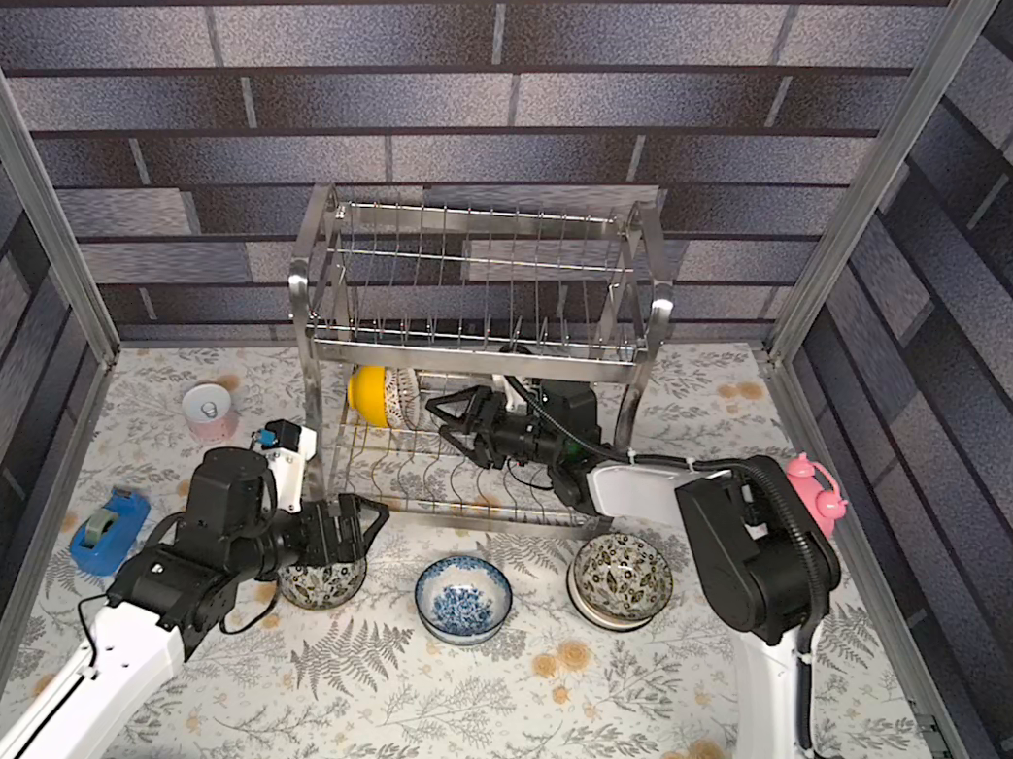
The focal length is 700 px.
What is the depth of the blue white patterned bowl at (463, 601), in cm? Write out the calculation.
Opposite edges: (415, 601), (511, 601)
True size ≈ 12.0 cm
Apparent size = 511 - 415 = 96 px
Depth = focal length × true size / apparent size = 700 × 12.0 / 96 = 87.5 cm
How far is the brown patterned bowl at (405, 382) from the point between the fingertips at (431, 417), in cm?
16.5
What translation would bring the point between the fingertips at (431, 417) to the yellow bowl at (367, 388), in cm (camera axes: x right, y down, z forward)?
-9.1, -4.2, 6.7
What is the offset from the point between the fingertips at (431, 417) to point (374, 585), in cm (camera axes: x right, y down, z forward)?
-7.8, 22.7, -0.7
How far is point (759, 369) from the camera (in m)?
1.21
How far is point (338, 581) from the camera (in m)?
0.94
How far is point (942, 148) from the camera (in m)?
0.90
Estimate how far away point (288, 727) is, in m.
0.83
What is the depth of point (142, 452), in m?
1.10
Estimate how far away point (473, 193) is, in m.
1.05
